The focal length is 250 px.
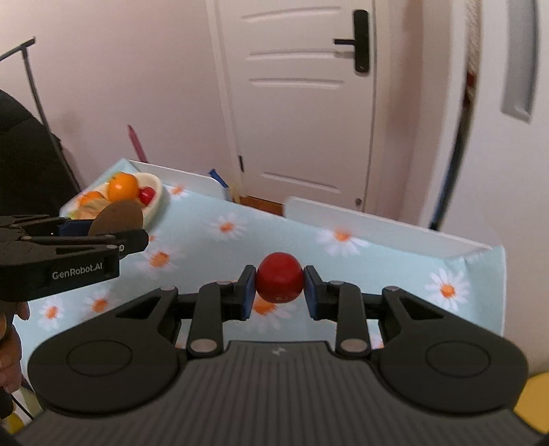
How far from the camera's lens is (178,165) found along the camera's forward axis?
1193mm

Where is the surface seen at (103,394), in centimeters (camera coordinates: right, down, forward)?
(-3.6, 3.8, 3.2)

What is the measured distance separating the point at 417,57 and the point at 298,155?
0.78 meters

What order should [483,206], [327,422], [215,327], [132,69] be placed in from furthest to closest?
[132,69] > [483,206] > [215,327] > [327,422]

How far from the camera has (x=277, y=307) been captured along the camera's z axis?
0.796ft

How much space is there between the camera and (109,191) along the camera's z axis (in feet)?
1.10

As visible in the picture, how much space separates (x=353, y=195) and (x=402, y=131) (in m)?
0.44

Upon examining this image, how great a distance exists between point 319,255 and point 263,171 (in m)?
1.26

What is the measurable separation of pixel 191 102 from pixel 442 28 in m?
1.16

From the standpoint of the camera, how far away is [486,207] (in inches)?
10.13

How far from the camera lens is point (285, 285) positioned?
5.05 inches

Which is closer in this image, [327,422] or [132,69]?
[327,422]

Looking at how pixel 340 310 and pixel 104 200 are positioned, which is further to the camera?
pixel 104 200

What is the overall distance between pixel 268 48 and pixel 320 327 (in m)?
1.19

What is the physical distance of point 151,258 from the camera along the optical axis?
30.5 centimetres

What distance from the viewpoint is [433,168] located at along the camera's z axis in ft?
0.91

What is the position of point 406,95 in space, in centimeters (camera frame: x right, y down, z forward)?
(52.3, -46.9, 87.0)

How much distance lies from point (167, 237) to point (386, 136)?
39.59 inches

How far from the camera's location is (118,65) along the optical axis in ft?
2.39

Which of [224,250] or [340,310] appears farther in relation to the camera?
[224,250]

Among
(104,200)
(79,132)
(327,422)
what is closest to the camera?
(327,422)

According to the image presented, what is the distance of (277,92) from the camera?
1.15 meters

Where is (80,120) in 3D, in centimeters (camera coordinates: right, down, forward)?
(-70.6, -32.2, 67.1)
